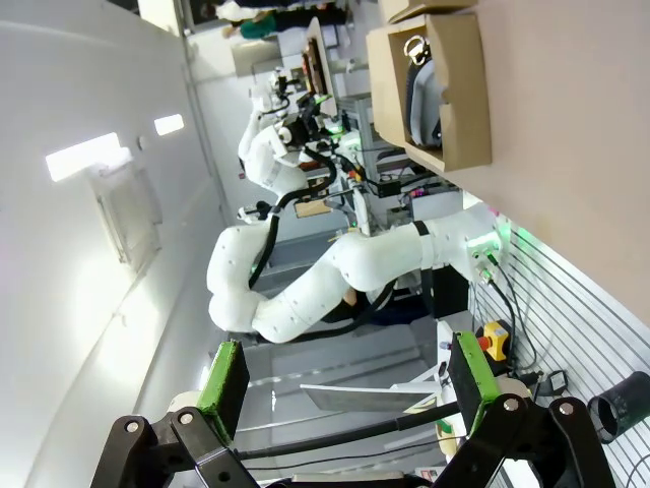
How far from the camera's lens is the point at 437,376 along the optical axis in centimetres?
115.4

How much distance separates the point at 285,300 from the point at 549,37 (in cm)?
72.1

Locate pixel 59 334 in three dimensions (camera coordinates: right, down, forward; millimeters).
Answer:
(-1546, 481, 1731)

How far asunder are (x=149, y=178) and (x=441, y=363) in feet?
10.790

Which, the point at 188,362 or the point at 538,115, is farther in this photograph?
the point at 188,362

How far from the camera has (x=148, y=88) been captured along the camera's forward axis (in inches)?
142.40

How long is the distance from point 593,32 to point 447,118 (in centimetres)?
27.2

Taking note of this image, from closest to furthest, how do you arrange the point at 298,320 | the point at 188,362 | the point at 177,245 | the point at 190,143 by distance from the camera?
the point at 298,320 → the point at 188,362 → the point at 177,245 → the point at 190,143

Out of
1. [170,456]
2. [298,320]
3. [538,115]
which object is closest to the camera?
[170,456]

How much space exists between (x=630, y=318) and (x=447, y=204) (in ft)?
7.260

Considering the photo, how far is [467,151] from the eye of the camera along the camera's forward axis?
0.526 metres

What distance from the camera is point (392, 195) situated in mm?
2483

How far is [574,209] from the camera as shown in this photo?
36.7 centimetres

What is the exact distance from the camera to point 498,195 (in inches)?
21.66

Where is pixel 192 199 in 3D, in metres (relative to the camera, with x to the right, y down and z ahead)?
(-1.654, -0.659, 4.412)

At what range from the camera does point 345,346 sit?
13.575ft

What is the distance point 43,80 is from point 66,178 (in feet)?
2.442

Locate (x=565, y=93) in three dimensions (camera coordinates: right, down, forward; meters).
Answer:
(0.267, -0.177, 0.322)

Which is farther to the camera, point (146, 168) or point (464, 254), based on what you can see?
point (146, 168)

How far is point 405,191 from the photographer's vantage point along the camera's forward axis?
2.561m

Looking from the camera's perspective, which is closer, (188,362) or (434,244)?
(434,244)

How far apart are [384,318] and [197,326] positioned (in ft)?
6.532

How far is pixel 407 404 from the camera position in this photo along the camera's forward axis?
92.5 cm
